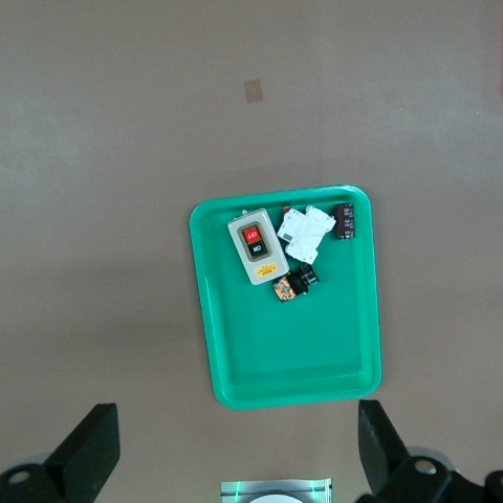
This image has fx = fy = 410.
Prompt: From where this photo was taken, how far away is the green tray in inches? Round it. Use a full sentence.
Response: The camera is separated from the green tray by 26 inches.

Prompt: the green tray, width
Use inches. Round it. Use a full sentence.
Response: The true width of the green tray is 10 inches.

